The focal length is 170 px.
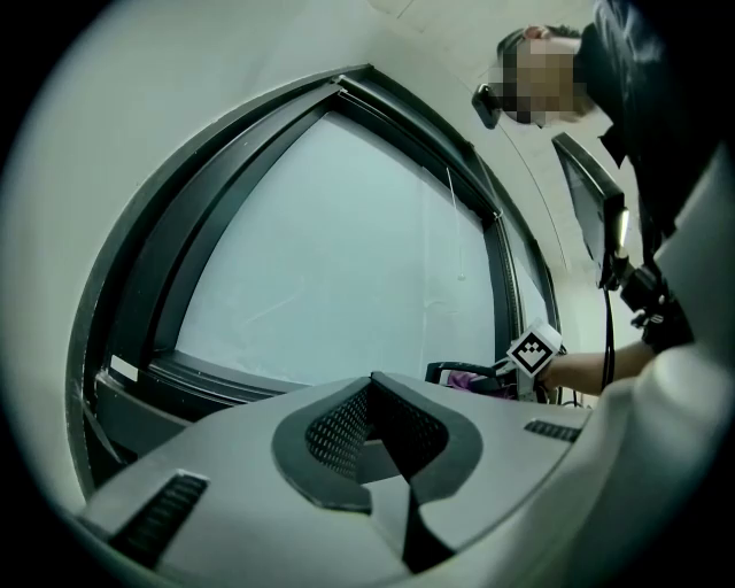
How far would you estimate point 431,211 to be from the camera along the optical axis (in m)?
0.495

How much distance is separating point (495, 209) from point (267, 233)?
88.9 centimetres

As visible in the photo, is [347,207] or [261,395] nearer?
[261,395]

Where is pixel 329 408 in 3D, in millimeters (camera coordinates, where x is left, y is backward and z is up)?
(18, -69, -52)

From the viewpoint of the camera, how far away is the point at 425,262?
0.416 m

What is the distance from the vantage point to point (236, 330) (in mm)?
194

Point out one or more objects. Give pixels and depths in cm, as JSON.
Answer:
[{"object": "cloth", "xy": [466, 379], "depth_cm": 33.2}]

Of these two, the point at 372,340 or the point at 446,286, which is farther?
the point at 446,286

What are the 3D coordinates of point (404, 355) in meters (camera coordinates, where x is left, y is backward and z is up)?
(-0.071, -0.320, -0.121)

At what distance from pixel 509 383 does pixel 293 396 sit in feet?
1.193

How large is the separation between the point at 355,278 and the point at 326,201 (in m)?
0.165

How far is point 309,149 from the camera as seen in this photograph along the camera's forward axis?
0.322 metres

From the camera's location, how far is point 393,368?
0.300 metres

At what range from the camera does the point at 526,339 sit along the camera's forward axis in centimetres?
22.3

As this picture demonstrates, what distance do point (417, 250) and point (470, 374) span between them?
1.035ft

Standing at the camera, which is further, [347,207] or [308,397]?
[347,207]

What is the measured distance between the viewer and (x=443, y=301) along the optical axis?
1.370 feet

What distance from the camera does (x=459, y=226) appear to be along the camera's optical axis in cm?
57.5
